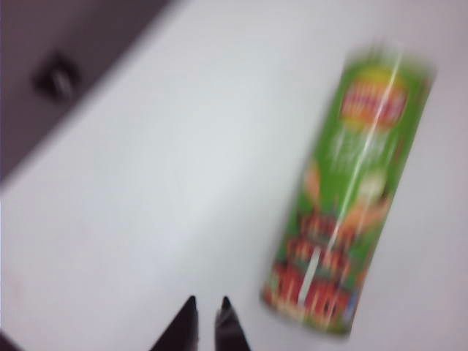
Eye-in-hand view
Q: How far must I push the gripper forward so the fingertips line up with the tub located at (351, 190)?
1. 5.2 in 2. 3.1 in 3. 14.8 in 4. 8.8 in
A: 1
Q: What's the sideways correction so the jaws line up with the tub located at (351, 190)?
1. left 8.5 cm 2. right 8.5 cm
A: 2
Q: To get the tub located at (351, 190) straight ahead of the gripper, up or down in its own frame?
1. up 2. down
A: 2
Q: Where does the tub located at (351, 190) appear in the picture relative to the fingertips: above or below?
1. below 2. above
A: 2
